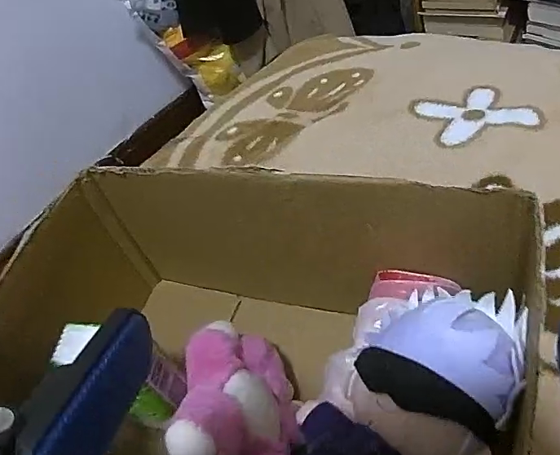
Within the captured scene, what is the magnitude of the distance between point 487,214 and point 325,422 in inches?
4.16

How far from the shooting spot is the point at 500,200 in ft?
0.612

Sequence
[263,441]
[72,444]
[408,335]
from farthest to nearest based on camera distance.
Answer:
[263,441], [408,335], [72,444]

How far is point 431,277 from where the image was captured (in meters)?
0.230

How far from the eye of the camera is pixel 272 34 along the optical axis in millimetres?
1125

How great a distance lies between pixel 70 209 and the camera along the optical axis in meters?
0.271

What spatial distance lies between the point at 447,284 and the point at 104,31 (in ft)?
3.741

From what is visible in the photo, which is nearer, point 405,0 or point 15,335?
point 15,335

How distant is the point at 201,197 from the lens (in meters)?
0.256

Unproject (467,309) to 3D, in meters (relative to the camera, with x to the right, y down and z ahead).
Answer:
(0.066, 0.031, 0.171)

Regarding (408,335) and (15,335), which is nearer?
(408,335)

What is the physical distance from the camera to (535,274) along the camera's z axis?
163 millimetres

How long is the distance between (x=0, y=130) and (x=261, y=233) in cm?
100.2

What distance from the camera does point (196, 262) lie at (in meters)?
0.309

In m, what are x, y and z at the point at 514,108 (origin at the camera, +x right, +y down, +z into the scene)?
(0.195, -0.097, 0.379)

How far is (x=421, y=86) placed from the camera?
0.446 m

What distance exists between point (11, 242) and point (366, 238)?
3.678 feet

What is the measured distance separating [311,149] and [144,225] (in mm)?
173

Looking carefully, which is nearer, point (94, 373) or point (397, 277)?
point (94, 373)

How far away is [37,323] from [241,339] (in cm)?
11.5

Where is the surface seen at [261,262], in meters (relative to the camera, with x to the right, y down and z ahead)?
(-0.011, 0.020, 0.283)

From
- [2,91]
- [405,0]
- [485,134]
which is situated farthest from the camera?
[405,0]

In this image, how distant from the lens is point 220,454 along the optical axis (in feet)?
0.557
